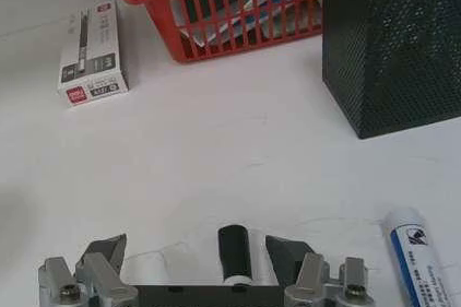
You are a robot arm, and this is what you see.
<question>Depth estimate for the blue-and-white tube, please. Answer in mm. Leave out the unit. (Use "unknown" if it's out of view.)</question>
<answer>186</answer>
<question>Point to a small box. (Use "unknown" if it's out of view.)</question>
<answer>column 93, row 54</answer>
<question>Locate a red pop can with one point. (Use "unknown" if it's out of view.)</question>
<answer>unknown</answer>
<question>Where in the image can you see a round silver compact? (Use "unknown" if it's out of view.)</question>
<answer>unknown</answer>
